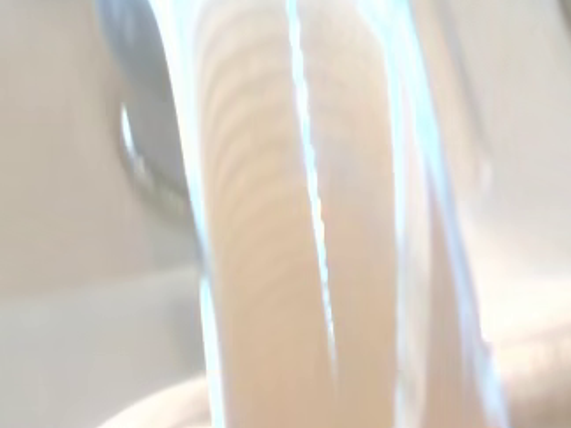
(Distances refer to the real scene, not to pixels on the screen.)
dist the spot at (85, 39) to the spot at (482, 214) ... 9.7 centimetres
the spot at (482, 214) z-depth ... 23.8 centimetres
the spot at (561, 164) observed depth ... 24.2 centimetres
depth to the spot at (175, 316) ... 22.4 centimetres
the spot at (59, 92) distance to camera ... 23.6 centimetres
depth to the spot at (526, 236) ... 23.7 centimetres
